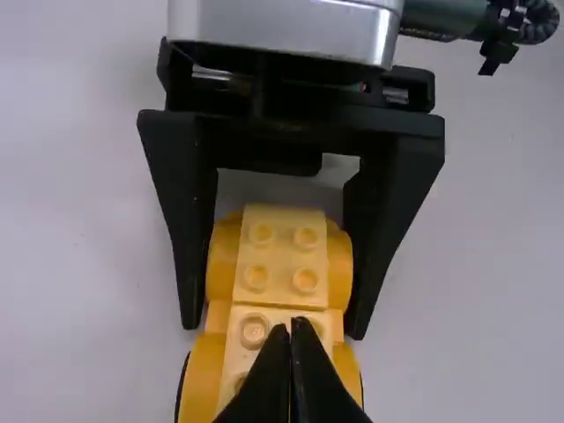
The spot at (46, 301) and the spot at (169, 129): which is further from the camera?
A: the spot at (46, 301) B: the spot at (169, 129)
A
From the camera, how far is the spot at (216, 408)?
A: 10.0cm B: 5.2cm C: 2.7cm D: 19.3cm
A
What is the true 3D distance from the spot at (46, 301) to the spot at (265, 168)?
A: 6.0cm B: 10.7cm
B
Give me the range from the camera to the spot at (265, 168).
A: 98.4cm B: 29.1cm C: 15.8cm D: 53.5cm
C
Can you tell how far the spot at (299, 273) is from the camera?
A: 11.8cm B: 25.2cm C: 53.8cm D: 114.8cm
A
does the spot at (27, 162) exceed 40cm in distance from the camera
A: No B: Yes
A
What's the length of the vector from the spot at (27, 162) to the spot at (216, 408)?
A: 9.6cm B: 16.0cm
B
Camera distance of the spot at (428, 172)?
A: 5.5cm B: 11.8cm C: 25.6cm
B
